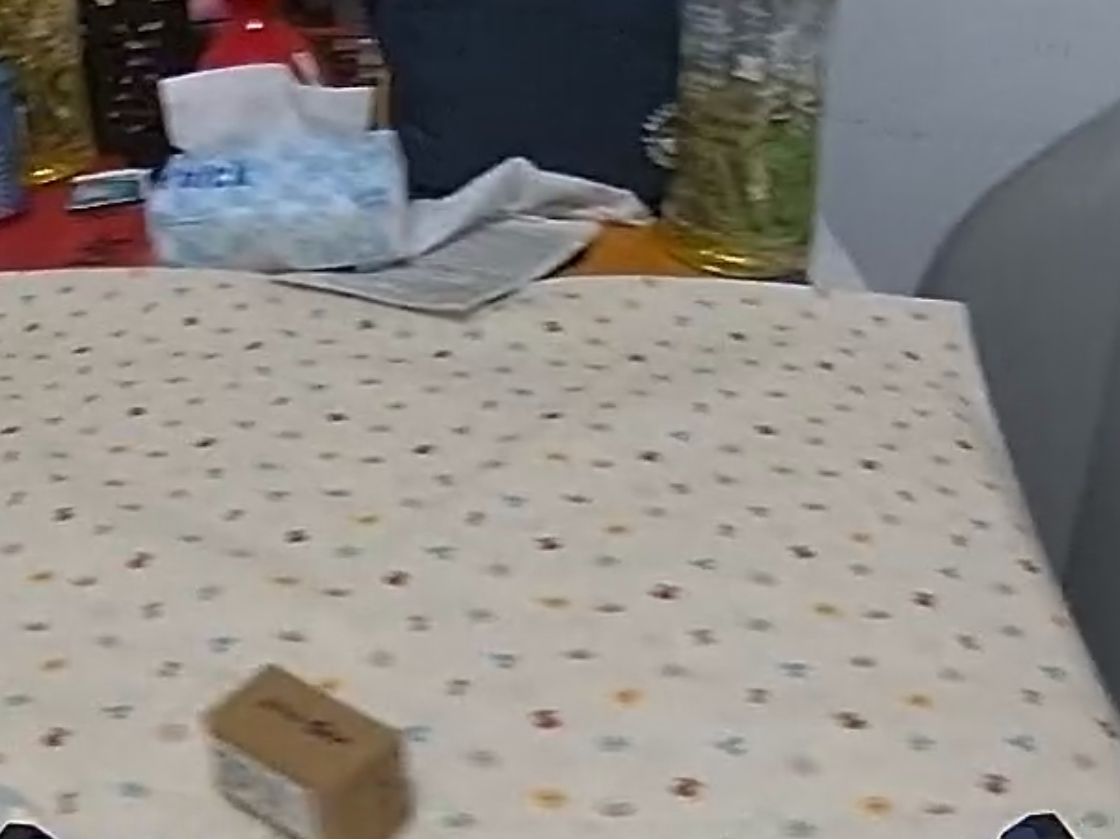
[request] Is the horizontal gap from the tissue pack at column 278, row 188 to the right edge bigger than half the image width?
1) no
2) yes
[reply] 2
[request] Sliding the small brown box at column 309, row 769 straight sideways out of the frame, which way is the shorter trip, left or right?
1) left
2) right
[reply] 1
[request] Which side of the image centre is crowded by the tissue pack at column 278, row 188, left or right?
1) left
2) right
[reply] 1
